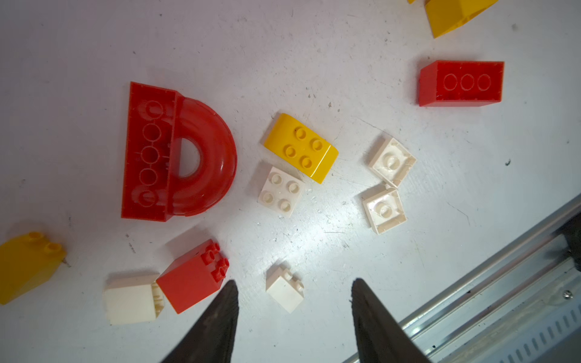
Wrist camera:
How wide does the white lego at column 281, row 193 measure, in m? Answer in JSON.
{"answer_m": 0.031}
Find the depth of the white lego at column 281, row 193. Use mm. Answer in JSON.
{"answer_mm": 169}
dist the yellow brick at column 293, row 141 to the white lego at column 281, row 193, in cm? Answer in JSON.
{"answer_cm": 4.1}
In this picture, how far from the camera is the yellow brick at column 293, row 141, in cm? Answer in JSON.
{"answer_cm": 16.6}
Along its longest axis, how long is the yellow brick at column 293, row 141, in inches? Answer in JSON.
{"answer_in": 2.3}
